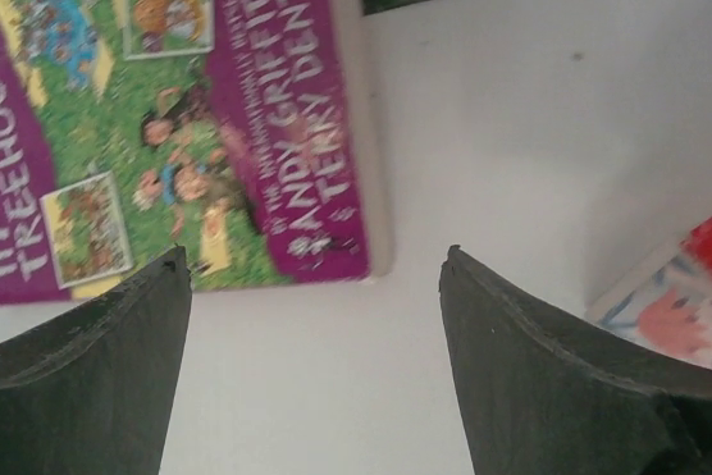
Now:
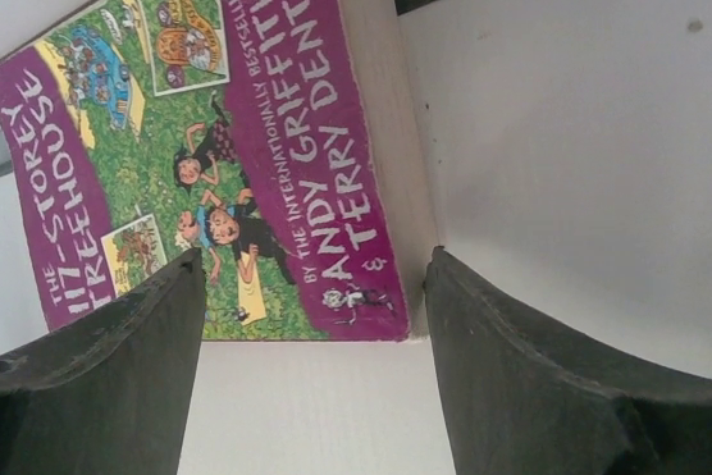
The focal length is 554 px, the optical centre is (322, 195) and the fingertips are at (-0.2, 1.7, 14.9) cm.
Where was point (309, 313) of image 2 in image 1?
[274, 260]
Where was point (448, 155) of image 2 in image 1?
[390, 133]
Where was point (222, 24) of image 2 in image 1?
out of view
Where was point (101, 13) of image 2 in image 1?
out of view
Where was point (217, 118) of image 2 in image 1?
[194, 83]
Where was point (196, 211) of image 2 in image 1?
[161, 170]
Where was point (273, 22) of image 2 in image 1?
[264, 2]
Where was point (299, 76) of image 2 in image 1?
[283, 51]
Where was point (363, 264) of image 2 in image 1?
[330, 215]
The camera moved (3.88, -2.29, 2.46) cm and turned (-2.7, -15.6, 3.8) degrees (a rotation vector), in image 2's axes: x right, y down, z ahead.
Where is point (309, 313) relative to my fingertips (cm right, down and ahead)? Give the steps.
Match in image 1: (274, 260)
Lens distortion: small
With the camera's turn undone = (274, 260) rotated by (2.7, 15.6, -3.8) degrees = (430, 232)
Disparity in x = 430 - 309 = 121 px
Pixels from centre = 430 - 322 = 108 px
Depth = (focal length × move right - pixels from centre × move ahead) / disparity = (554 × 3.88 - 108 × 2.46) / 121 = (2149.52 - 265.68) / 121 = 1883.84 / 121 = 15.6 cm
Right of the camera = (x - centre x) × depth / focal length = (309 - 322) × 15.6 / 554 = -0.4 cm
Down from the camera = (y - centre y) × depth / focal length = (313 - 195) × 15.6 / 554 = 3.3 cm
From the fingertips = (right, down, depth) - fingertips = (-0.4, 3.3, 15.6) - (-0.2, 1.7, 14.9) = (-0.2, 1.6, 0.7) cm
Between the fingers? maybe
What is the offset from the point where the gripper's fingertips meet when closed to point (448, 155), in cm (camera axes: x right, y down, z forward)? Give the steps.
Match in image 1: (390, 133)
Lens distortion: small
With the camera's turn undone = (390, 133) rotated by (2.7, 15.6, -3.8) degrees = (548, 91)
Disparity in x = 548 - 448 = 100 px
Pixels from centre = 548 - 322 = 226 px
Depth = (focal length × move right - pixels from centre × move ahead) / disparity = (554 × 3.88 - 226 × 2.46) / 100 = (2149.52 - 555.96) / 100 = 1593.56 / 100 = 15.9 cm
Right of the camera = (x - centre x) × depth / focal length = (448 - 322) × 15.9 / 554 = 3.6 cm
Down from the camera = (y - centre y) × depth / focal length = (155 - 195) × 15.9 / 554 = -1.1 cm
From the fingertips = (right, down, depth) - fingertips = (3.6, -1.1, 15.9) - (-0.2, 1.7, 14.9) = (3.8, -2.8, 1.0) cm
Between the fingers? no
